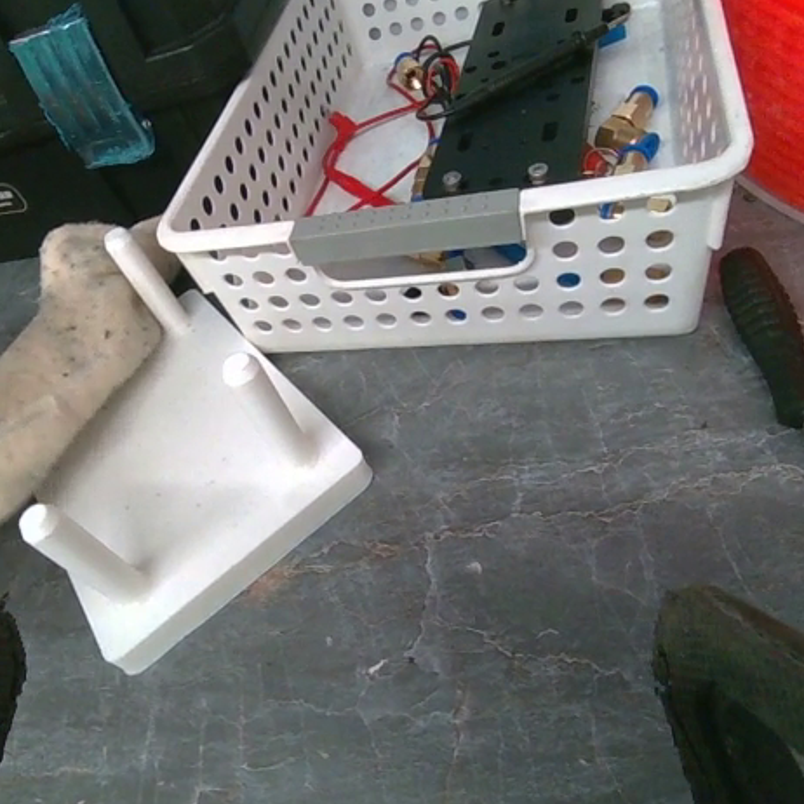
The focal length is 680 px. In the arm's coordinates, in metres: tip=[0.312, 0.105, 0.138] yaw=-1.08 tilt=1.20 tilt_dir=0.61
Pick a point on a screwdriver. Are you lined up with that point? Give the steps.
Screwdriver: at (759, 305)
Spot straight below the gripper: (464, 801)
Offset right in the picture ~ 0.126 m
Offset up in the picture ~ 0.143 m
Picture right, in the arm's axes = (cos(yaw), sin(yaw)) = (cos(-1.08), sin(-1.08)) = (0.471, -0.882)
Picture up, in the arm's axes = (-sin(yaw), cos(yaw)) = (0.882, 0.471)
Move = offset right * picture right + offset up * picture up = 0.126 * (0.471, -0.882) + 0.143 * (0.882, 0.471) = (0.185, -0.044) m
New position = tip + move = (0.312, 0.105) + (0.185, -0.044) = (0.497, 0.061) m
Length of the move = sqrt(0.185**2 + (-0.044)**2) = 0.190 m
Lined up (within 0.02 m)? 0.190 >= 0.02, so no
